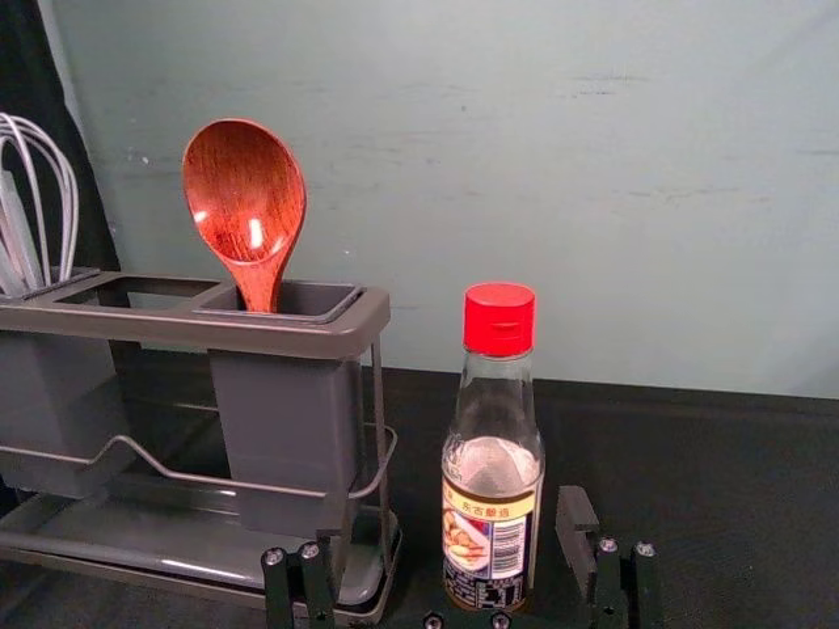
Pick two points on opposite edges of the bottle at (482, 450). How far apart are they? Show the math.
True span ≈ 4.4 cm
Opposite edges: (443, 450), (543, 450)
Span in the image = 543 - 443 = 100 px
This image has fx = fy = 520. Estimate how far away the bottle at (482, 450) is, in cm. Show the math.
Depth = focal length · true span / span in the image = 520 · 4.4 / 100 = 22.9 cm
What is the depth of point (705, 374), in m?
0.79
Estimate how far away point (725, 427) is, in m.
0.41
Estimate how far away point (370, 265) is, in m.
0.81
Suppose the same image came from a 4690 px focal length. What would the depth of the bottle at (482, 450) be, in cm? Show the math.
Depth = focal length · true span / span in the image = 4690 · 4.4 / 100 = 206.4 cm
